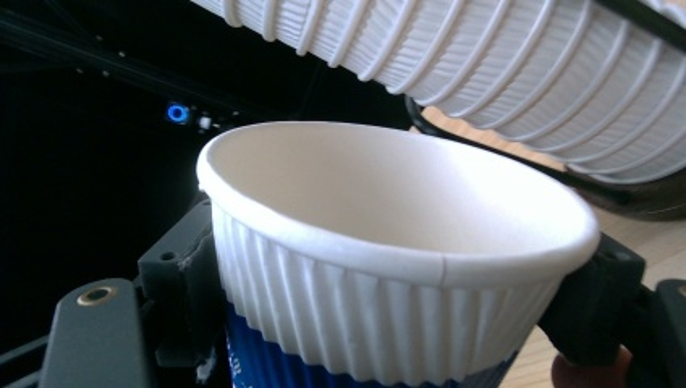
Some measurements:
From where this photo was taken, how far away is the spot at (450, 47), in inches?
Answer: The depth is 5.2 inches.
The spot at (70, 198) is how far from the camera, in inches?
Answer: About 49.9 inches.
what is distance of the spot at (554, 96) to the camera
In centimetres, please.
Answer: The spot at (554, 96) sits about 14.1 centimetres away.
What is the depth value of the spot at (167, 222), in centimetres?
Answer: 133.2 centimetres from the camera.
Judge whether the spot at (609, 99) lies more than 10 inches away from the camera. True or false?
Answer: false
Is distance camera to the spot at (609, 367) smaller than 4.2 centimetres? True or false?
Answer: false
